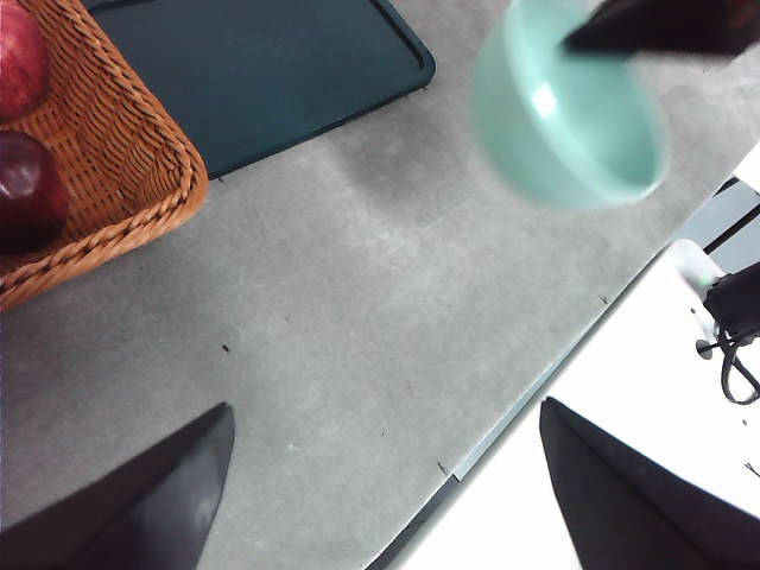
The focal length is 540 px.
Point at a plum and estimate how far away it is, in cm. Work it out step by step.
Location: (30, 190)
Edges: (35, 138), (35, 249)
Span in the image = 249 - 138 = 111 px
True span: about 5.9 cm
Distance = focal length * true span / span in the image = 540 * 5.9 / 111 = 28.7 cm
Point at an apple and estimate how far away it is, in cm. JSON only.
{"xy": [18, 59], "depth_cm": 28.5}
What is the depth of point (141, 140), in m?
0.316
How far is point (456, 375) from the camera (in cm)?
38.9
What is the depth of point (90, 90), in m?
0.321
